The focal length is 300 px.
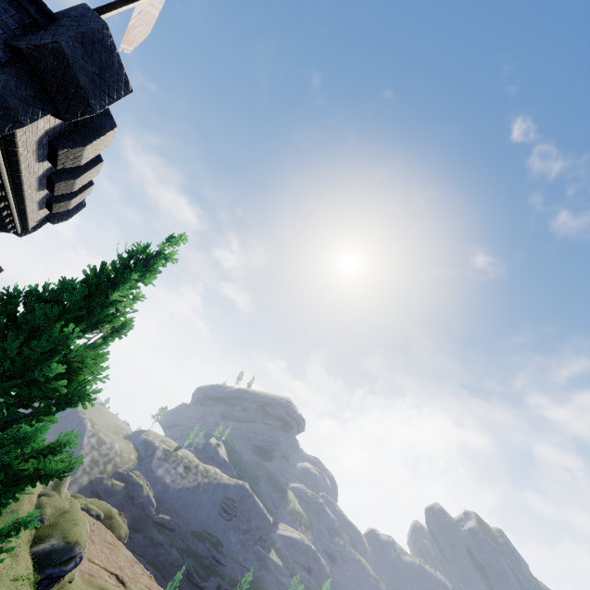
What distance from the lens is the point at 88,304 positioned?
4.63 meters

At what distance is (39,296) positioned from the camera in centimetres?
406

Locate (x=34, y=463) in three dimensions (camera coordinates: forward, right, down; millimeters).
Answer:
(3766, -3406, 2170)

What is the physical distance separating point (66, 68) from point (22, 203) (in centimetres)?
634

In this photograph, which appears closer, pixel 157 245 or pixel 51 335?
pixel 51 335

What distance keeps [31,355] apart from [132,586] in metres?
60.6

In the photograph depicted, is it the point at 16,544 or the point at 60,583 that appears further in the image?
the point at 60,583

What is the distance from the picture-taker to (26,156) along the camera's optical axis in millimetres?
7399

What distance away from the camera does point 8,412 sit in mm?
3850

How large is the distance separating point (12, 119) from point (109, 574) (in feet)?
197

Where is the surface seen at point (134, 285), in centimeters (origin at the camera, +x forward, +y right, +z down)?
(528, -296, -17)

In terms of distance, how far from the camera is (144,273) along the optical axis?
17.6 ft

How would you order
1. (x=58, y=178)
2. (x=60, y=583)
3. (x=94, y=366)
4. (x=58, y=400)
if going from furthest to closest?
(x=60, y=583) → (x=58, y=178) → (x=94, y=366) → (x=58, y=400)

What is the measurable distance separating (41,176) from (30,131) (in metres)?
3.32

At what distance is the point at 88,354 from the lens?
463cm

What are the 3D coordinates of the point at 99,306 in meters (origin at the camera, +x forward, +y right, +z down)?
(4.67, -3.18, 0.18)

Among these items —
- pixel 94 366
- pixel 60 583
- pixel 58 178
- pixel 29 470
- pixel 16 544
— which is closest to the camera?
pixel 29 470

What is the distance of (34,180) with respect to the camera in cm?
904

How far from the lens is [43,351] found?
12.2 feet

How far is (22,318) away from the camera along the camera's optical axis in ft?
12.2

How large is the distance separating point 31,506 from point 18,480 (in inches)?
1619

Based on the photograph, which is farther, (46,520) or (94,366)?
(46,520)

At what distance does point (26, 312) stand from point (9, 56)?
17.4 ft
